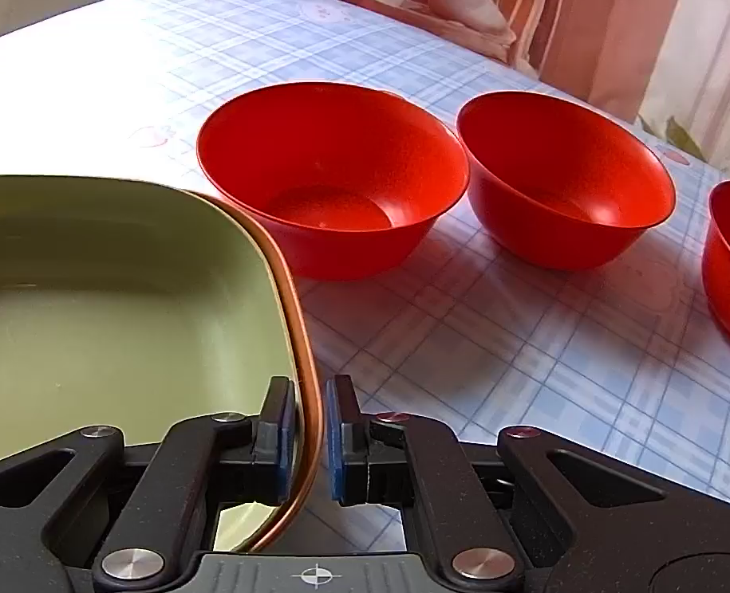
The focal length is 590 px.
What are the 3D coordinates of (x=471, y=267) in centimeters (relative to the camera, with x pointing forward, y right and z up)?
(29.0, 5.1, 1.4)

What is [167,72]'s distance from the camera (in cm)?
41.3

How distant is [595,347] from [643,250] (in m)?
0.092

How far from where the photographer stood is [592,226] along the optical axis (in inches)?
9.81

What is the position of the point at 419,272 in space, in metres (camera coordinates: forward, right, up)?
(0.283, 0.025, 0.011)

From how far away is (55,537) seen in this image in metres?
0.062

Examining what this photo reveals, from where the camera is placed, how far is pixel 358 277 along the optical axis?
0.265m

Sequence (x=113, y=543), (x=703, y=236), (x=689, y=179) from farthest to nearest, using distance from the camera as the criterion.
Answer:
1. (x=689, y=179)
2. (x=703, y=236)
3. (x=113, y=543)

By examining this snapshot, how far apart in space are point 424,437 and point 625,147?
27.3 centimetres

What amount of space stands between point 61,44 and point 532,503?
53.5cm

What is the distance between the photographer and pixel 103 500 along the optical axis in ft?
0.253

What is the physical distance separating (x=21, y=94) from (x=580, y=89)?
0.519 m

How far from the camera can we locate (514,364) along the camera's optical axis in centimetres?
25.1

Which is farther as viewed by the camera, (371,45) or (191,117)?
(371,45)

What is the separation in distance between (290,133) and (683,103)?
40.6 cm

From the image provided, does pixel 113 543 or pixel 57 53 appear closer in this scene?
pixel 113 543

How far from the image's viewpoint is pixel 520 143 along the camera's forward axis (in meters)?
0.325

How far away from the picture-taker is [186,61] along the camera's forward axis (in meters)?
0.421

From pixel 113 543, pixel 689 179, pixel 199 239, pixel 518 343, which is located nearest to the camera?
pixel 113 543

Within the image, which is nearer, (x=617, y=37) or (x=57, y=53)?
(x=57, y=53)

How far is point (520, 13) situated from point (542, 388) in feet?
1.500

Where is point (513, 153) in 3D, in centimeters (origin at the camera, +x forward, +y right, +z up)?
(32.7, 8.4, 7.9)

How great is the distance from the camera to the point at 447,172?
0.887 feet
